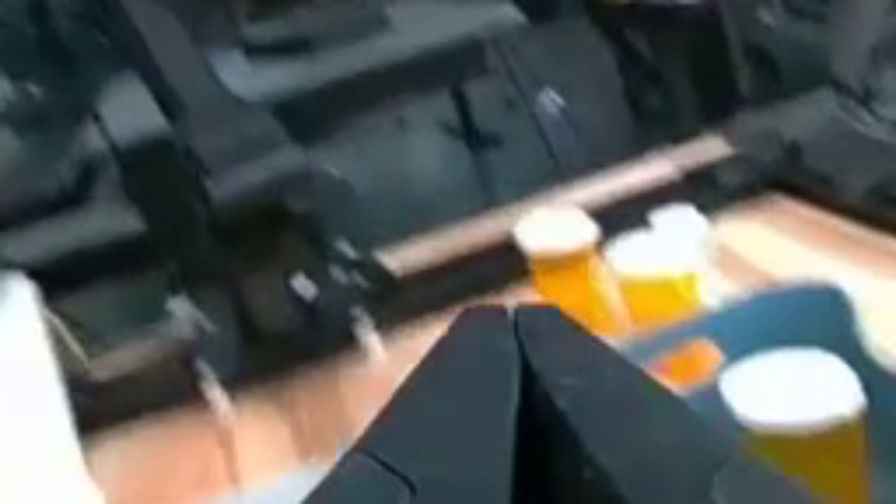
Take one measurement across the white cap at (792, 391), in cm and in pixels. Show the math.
Physical size ≈ 4.5 cm
Opposite edges: (728, 402), (860, 380)
Size in pixels = √((860 - 728)² + (402 - 380)²) = 134 px
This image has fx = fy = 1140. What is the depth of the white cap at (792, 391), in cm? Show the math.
Depth = focal length × physical size / size in pixels = 1140 × 4.5 / 134 = 38.3 cm
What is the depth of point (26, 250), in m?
1.10
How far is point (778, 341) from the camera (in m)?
0.46
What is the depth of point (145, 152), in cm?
107.8
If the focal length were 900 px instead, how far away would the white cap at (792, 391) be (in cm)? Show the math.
Depth = focal length × physical size / size in pixels = 900 × 4.5 / 134 = 30.2 cm
